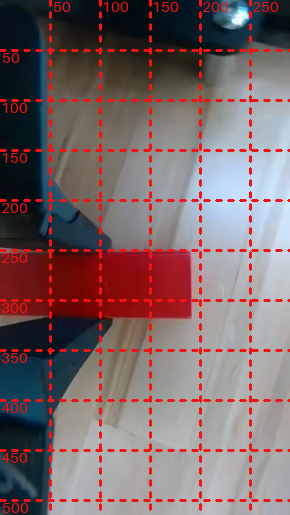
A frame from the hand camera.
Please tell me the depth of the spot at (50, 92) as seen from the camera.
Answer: Around 11.8 cm
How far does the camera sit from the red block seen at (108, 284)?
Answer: Around 9.1 cm
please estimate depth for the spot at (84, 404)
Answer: Around 10.9 cm
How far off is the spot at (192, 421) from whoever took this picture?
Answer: Around 10.3 cm
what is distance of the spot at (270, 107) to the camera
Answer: Around 10.6 cm
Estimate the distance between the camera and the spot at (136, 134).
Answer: Around 11.2 cm
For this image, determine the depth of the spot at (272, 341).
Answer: Around 10.1 cm
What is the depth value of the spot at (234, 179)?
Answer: Around 10.6 cm
